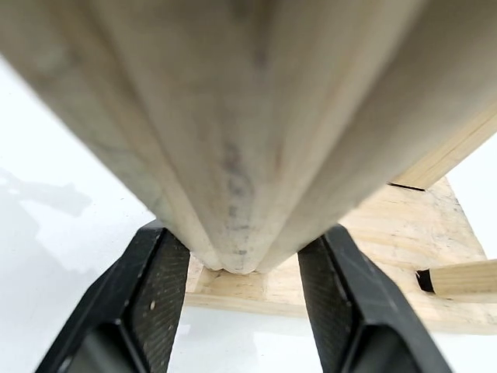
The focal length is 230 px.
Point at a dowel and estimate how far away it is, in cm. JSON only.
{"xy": [459, 280], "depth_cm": 12.6}
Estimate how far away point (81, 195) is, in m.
0.16
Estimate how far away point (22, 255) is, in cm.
13.8
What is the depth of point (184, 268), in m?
0.08
